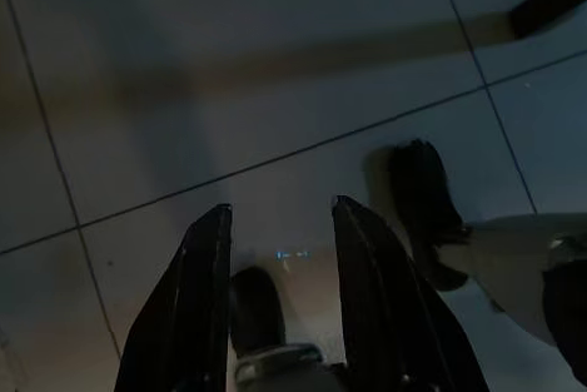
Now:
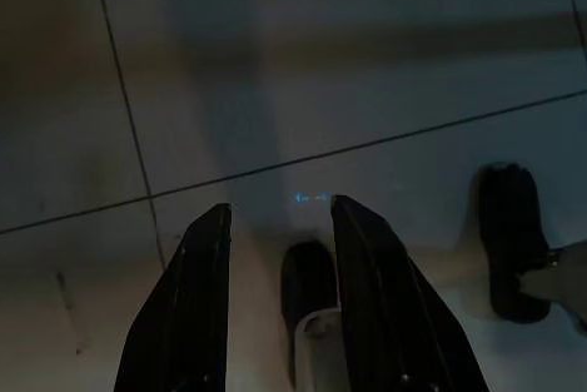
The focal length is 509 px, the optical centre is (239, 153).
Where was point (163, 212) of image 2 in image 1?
[95, 240]
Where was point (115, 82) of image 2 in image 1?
[39, 119]
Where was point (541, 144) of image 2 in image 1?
[444, 140]
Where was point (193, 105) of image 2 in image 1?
[115, 135]
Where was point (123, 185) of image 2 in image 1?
[52, 218]
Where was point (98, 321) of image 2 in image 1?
[34, 357]
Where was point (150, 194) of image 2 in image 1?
[79, 224]
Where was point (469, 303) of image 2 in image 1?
hidden
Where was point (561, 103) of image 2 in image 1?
[458, 101]
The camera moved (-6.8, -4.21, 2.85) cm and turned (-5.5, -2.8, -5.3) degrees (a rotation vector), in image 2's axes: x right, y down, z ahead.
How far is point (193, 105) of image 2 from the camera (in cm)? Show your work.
Same point in image 1: (115, 135)
Lens distortion: small
With the camera's turn undone = (115, 135) rotated by (5.5, 2.8, 5.3) degrees = (144, 76)
Disparity in x = 144 − 193 = -49 px
Pixels from centre = 144 − 239 = -95 px
Depth = (focal length × move right − pixels from centre × move ahead) ÷ disparity = (509 × (-6.8) − (-95) × 2.85) ÷ (-49) = (-3461.2 − (-270.75)) ÷ (-49) = -3190.45 ÷ (-49) = 65.1 cm
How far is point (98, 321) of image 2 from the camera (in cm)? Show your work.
Same point in image 1: (34, 357)
Lens distortion: small
With the camera's turn undone = (34, 357) rotated by (5.5, 2.8, 5.3) degrees = (53, 282)
Disparity in x = 53 − 98 = -45 px
Pixels from centre = 53 − 239 = -186 px
Depth = (focal length × move right − pixels from centre × move ahead) ÷ disparity = (509 × (-6.8) − (-186) × 2.85) ÷ (-45) = (-3461.2 − (-530.1)) ÷ (-45) = -2931.1 ÷ (-45) = 65.1 cm
